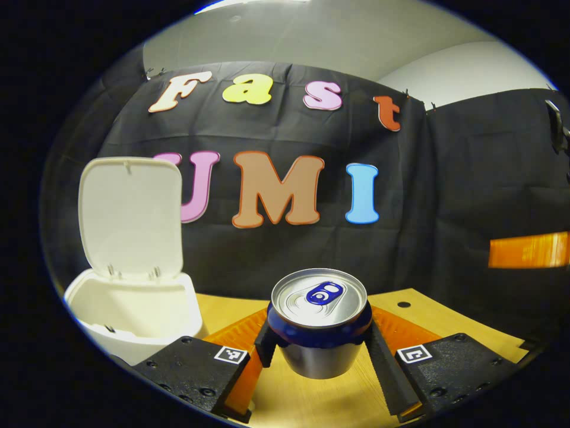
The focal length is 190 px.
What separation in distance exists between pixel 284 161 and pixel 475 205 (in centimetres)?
82.2

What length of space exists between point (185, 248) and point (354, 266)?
68.2cm

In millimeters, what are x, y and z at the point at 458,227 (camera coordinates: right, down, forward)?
(724, 68, 543)

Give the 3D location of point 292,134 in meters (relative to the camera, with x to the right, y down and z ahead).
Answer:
(0.017, -0.344, 0.663)

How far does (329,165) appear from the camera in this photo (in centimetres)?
68.7

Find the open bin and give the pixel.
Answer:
(132, 304)

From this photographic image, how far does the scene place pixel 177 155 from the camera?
61.7 centimetres

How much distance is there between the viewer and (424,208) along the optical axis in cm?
64.6

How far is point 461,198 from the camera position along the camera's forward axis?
0.53 metres

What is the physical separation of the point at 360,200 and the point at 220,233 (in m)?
0.56

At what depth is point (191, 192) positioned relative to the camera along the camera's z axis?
63.5cm

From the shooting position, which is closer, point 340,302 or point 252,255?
point 340,302

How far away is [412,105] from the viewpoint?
65.8 centimetres

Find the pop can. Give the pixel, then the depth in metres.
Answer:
(319, 324), 0.078 metres

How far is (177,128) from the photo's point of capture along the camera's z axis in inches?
23.95

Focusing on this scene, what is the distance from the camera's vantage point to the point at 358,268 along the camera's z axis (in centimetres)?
70.8

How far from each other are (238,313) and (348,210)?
59.5 cm

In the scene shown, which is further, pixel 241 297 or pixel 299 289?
pixel 241 297
